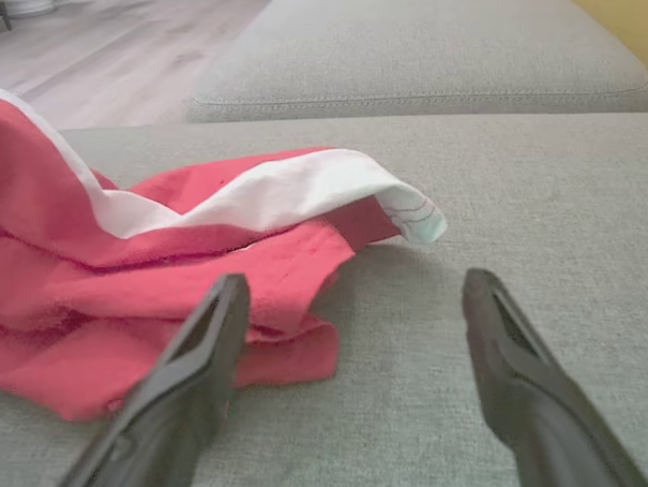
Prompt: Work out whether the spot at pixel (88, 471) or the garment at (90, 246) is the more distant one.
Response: The garment at (90, 246).

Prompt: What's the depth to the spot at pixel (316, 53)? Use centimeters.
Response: 62.5 cm.

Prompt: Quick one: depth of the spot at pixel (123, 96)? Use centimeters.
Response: 171.7 cm.

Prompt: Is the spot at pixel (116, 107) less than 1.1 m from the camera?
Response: No.

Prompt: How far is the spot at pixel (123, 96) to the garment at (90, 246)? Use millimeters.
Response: 1685 mm.

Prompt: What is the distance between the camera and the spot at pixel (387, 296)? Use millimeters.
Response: 220 mm.

